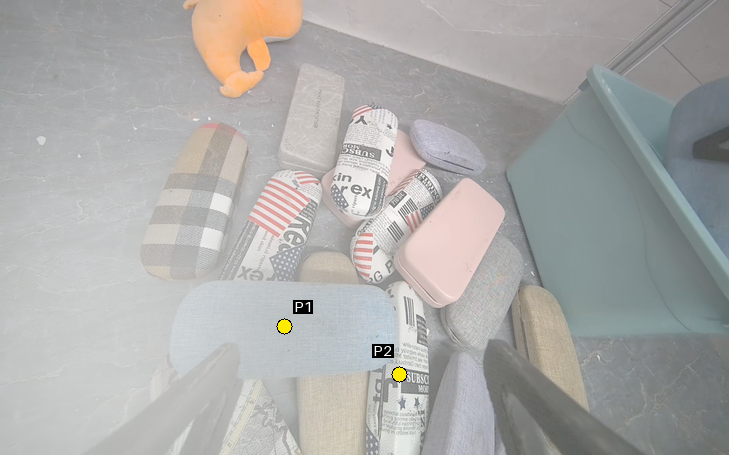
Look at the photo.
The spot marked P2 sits 20.3 cm from the camera.
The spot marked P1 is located 10.0 cm from the end effector's fingertips.
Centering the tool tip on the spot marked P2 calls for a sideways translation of 2.8 cm right.
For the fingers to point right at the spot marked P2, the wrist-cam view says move down.
